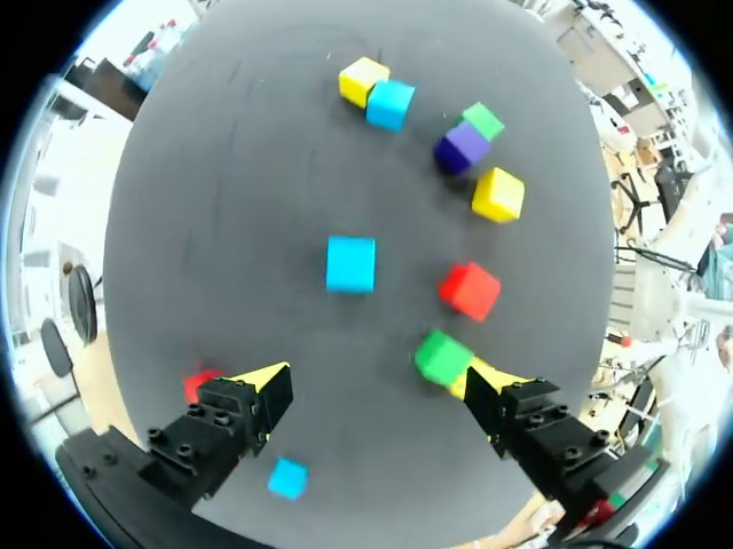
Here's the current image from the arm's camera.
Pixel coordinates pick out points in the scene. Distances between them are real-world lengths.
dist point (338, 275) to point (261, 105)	18 centimetres.
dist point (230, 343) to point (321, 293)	10 centimetres.
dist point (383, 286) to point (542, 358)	19 centimetres.
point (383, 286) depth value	19 centimetres.
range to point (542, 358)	20 centimetres.
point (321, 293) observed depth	18 centimetres.
